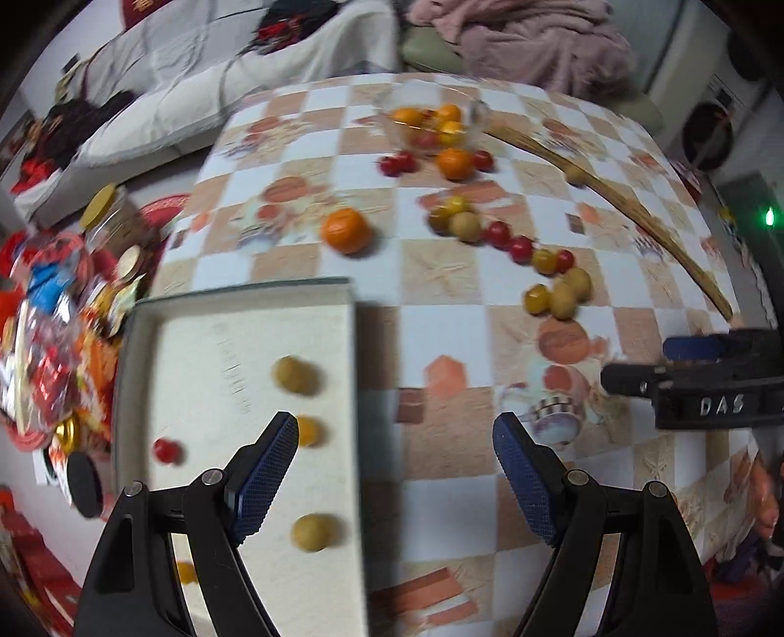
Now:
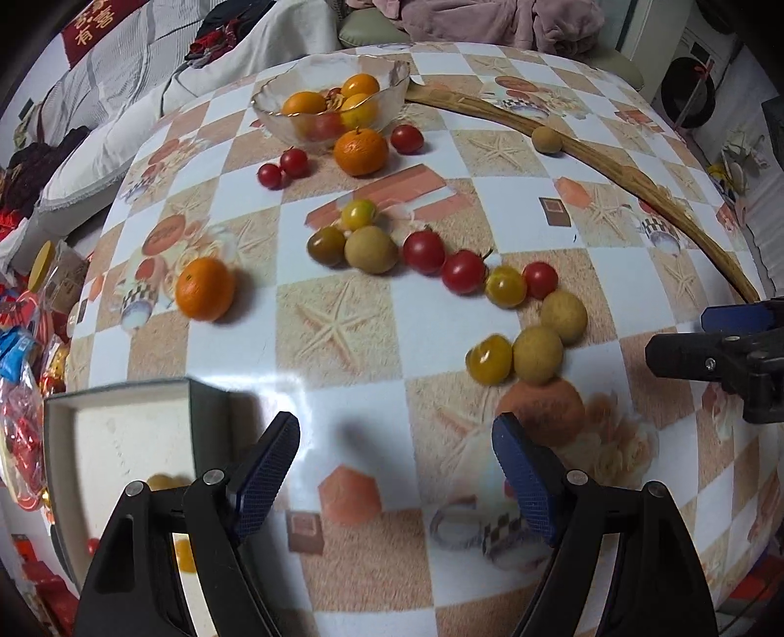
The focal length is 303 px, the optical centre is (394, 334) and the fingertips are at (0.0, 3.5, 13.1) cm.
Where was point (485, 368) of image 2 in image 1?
[534, 302]
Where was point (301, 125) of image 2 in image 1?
[409, 134]
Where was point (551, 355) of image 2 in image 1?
[570, 305]
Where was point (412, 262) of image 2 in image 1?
[490, 239]
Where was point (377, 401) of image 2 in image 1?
[467, 316]
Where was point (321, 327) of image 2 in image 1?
[431, 268]
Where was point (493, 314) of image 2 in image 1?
[536, 276]
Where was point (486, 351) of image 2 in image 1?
[535, 292]
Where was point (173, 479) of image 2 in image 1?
[303, 364]
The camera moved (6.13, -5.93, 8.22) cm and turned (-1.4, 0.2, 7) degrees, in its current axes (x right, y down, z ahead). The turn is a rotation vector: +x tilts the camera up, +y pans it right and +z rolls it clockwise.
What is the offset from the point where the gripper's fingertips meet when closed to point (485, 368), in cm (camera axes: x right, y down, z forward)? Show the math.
Match in image 1: (534, 302)
Lens distortion: too large to triangulate
Estimated depth ≈ 13.1 cm
Right of the camera ≈ 4.1 cm
Down from the camera ≈ 1.5 cm
From the fingertips = (right, down, depth) − fingertips = (4.1, 1.5, 13.1) − (0.0, 3.5, 13.1) = (4.1, -2.0, 0.0) cm
Between the fingers? no
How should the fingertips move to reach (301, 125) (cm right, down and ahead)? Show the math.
Match in image 1: (409, 134)
Lens distortion: too large to triangulate
Estimated depth ≈ 16.3 cm
Right of the camera ≈ -6.4 cm
Down from the camera ≈ -14.3 cm
From the fingertips = (right, down, depth) − fingertips = (-6.4, -14.3, 16.3) − (0.0, 3.5, 13.1) = (-6.4, -17.8, 3.2) cm
Between the fingers? no
